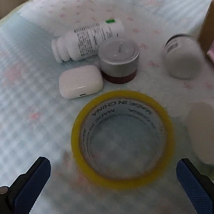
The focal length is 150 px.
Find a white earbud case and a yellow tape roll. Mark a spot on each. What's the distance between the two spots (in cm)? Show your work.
White earbud case: pixel (80, 82), depth: about 18.0 cm
Yellow tape roll: pixel (122, 139), depth: about 16.5 cm
Gap in the image plane: about 8.6 cm
Depth gap = 18.0 - 16.5 = 1.5 cm
Straight-line distance = sqrt(gap in the image plane^2 + depth gap^2) = sqrt(8.6^2 + 1.5^2) = 8.7 cm
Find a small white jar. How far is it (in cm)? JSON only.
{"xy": [183, 56], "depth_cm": 16.5}
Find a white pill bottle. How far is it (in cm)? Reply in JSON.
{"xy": [87, 41], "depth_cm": 18.1}
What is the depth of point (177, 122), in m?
0.170
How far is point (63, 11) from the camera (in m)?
0.278
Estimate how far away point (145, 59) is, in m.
0.209
